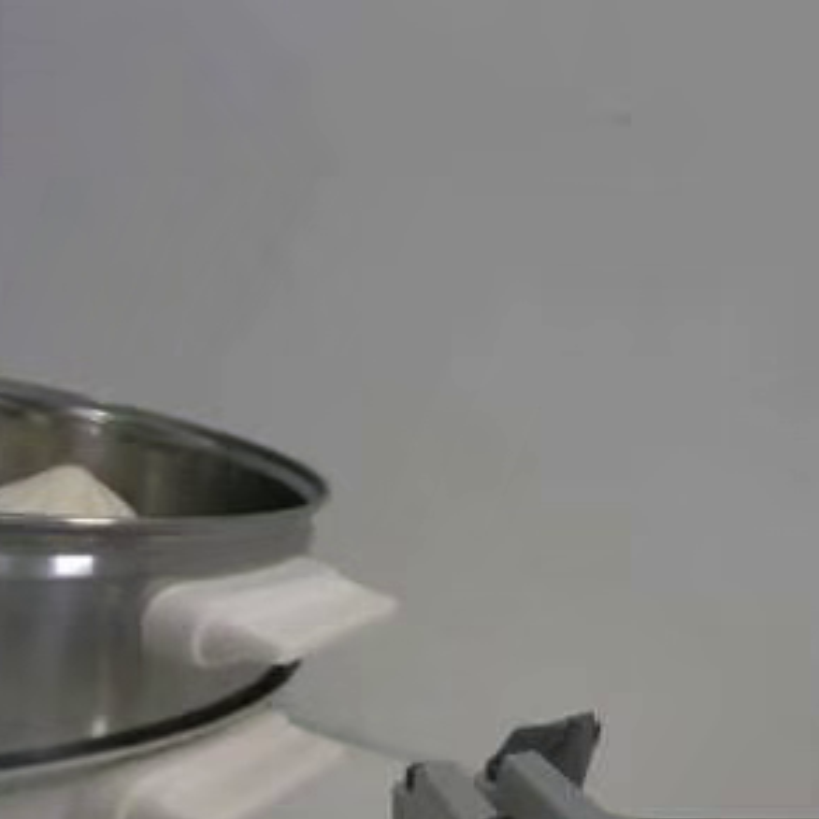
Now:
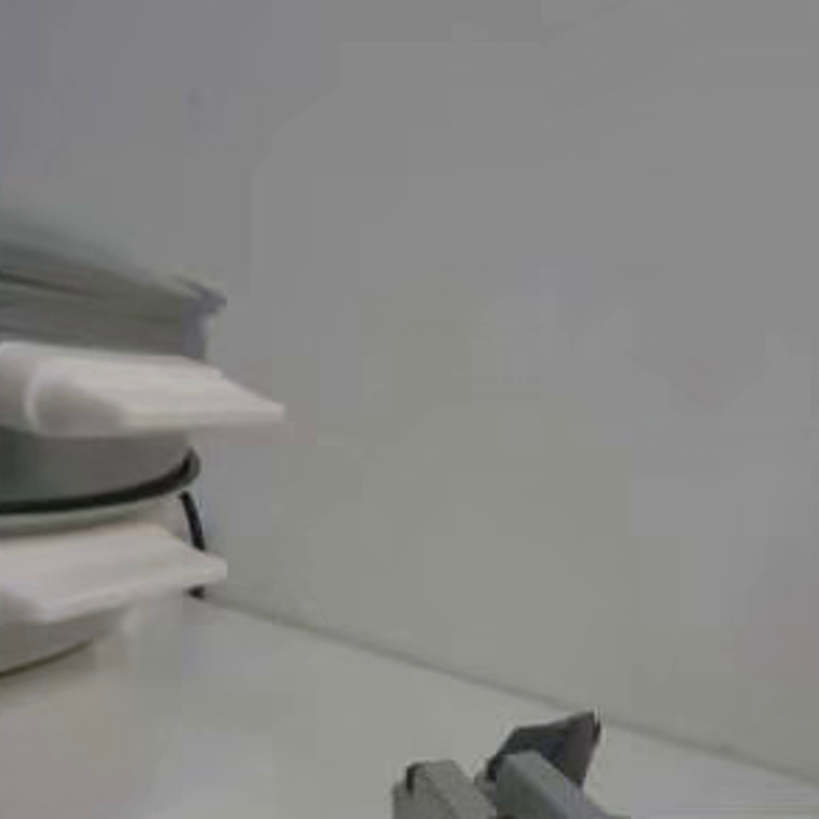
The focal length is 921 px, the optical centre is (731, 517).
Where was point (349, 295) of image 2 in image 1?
[410, 426]
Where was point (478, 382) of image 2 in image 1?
[534, 508]
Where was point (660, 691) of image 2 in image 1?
[713, 803]
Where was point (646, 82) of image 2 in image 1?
[693, 227]
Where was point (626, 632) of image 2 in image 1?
[679, 746]
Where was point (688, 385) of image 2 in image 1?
[737, 511]
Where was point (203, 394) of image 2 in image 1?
[332, 602]
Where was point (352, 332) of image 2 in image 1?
[412, 460]
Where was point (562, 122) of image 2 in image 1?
[613, 263]
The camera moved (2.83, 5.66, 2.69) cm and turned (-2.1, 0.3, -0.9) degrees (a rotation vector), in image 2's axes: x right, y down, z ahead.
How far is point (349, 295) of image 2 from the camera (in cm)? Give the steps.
In image 1: (410, 426)
Lens distortion: small
With the camera's turn undone = (410, 426) rotated by (2.1, -0.3, 0.9) degrees = (405, 386)
Disparity in y = 386 - 295 = 91 px
Pixels from centre = 386 - 517 = -131 px
Depth = (focal length * move down - pixels from centre * move ahead) / disparity = (921 * 5.66 - (-131) * 2.69) / 91 = (5212.86 - (-352.39)) / 91 = 5565.25 / 91 = 61.2 cm
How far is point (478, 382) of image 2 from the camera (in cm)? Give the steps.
In image 1: (534, 508)
Lens distortion: small
With the camera's turn undone = (534, 508) rotated by (2.1, -0.3, 0.9) degrees = (529, 471)
Disparity in y = 471 - 382 = 89 px
Pixels from centre = 471 - 517 = -46 px
Depth = (focal length * move down - pixels from centre * move ahead) / disparity = (921 * 5.66 - (-46) * 2.69) / 89 = (5212.86 - (-123.74)) / 89 = 5336.6 / 89 = 60.0 cm
